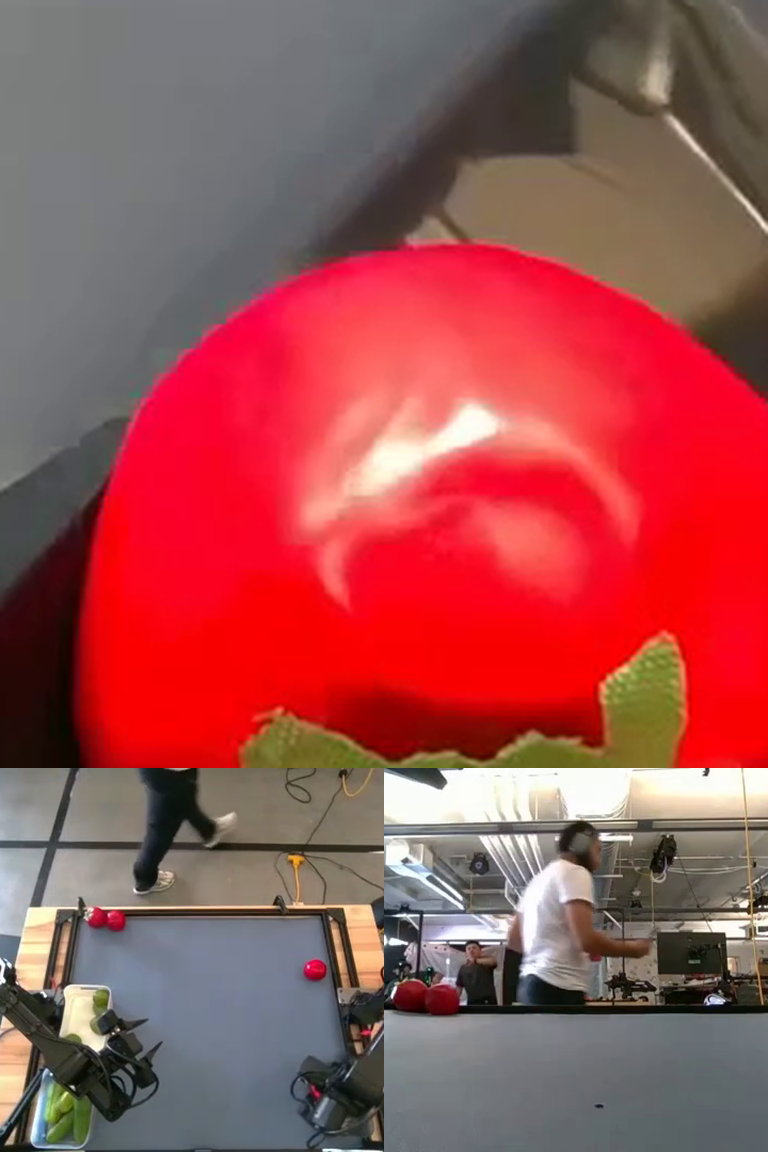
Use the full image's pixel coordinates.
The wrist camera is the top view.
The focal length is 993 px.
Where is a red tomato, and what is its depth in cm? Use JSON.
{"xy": [466, 530], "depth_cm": 6.3}
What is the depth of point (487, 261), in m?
0.08
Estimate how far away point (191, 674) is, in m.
0.07
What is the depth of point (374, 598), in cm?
6.2
